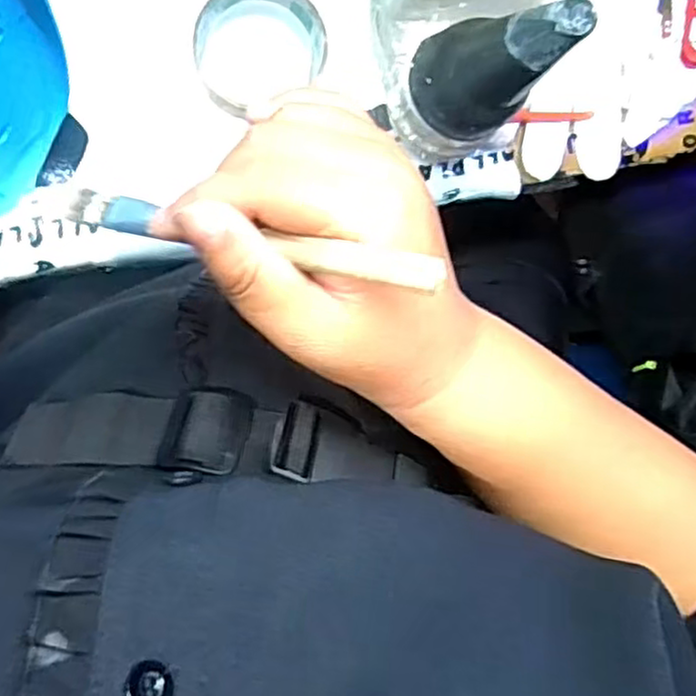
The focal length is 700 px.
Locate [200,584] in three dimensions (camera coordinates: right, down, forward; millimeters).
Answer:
(-40, 63, 192)

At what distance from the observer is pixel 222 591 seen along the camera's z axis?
0.193 m

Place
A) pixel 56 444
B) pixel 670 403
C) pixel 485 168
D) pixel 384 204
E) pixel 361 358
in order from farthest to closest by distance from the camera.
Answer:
pixel 670 403, pixel 485 168, pixel 56 444, pixel 361 358, pixel 384 204

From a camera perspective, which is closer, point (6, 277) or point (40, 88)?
point (40, 88)

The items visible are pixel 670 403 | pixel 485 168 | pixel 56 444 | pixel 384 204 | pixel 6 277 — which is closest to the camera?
pixel 384 204

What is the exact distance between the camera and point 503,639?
0.643 feet

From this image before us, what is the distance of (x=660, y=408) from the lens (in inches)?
27.11

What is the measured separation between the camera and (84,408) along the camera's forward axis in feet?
0.938

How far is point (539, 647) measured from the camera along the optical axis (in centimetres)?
19.4

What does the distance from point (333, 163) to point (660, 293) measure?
560 millimetres

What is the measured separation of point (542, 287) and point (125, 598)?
0.530 meters

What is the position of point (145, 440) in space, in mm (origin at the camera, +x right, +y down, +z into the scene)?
(-80, 36, 273)

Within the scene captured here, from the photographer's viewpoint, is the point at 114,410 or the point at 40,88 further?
the point at 114,410

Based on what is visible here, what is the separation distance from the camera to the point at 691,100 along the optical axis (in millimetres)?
508

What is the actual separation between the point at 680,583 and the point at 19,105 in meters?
0.304

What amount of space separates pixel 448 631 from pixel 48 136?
21.9cm

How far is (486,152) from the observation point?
492 millimetres

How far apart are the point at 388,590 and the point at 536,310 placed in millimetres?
475

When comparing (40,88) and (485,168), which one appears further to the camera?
(485,168)

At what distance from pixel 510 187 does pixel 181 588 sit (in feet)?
1.296

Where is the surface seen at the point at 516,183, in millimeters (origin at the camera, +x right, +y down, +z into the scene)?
(120, -119, 501)

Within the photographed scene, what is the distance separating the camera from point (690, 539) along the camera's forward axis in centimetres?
29.6

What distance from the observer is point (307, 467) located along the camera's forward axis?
0.870ft
